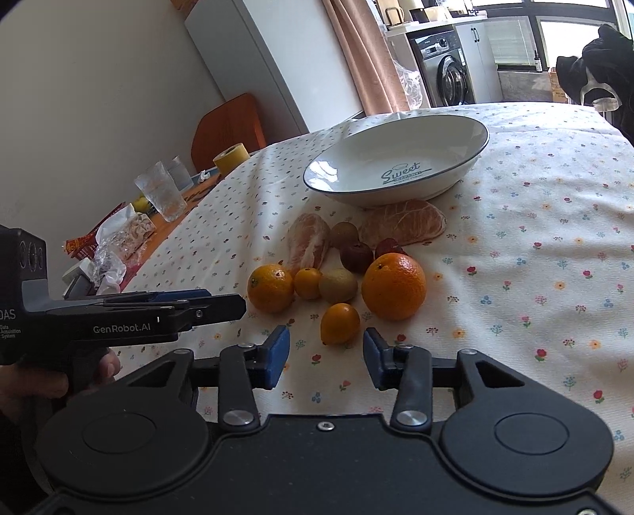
Depth-wise, of the bowl at x=396, y=158 and the kumquat at x=340, y=323, the nearer is the kumquat.
From where the picture was taken, the counter at x=534, y=253 is about 172 mm away.
A gripper closing on the kumquat at x=340, y=323 needs an opening of about 25 mm.
